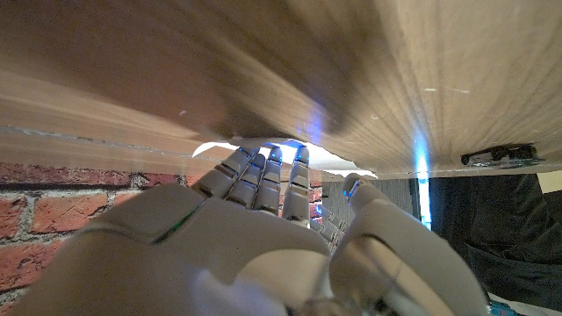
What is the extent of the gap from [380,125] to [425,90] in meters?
0.062

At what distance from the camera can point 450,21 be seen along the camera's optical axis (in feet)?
0.216

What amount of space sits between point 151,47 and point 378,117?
146 mm

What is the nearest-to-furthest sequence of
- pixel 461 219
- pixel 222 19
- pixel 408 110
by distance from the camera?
pixel 222 19, pixel 408 110, pixel 461 219

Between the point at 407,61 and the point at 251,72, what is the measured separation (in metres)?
0.070

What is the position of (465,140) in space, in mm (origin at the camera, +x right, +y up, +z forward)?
(234, 29, 252)

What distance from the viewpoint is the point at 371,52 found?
7.9cm

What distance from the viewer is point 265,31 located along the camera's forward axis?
6.8cm

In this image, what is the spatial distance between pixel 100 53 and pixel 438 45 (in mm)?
132

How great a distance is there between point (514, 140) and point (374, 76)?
1.003ft

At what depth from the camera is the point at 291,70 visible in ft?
0.296

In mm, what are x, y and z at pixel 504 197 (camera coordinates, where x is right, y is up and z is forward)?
(1098, -152, 974)

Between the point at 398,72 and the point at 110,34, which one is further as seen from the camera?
the point at 398,72

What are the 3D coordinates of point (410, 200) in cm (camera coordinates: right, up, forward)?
(106.7, -27.9, 165.3)

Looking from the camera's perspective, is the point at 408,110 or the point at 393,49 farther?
the point at 408,110

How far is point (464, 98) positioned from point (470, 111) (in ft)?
0.109

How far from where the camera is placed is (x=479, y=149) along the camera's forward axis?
0.333 meters

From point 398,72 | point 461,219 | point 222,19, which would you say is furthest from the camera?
point 461,219

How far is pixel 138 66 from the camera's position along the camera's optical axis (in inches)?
3.29

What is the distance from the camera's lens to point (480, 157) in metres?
0.339

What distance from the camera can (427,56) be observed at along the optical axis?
83 mm

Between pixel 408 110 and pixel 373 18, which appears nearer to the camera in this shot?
pixel 373 18

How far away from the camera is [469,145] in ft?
0.932
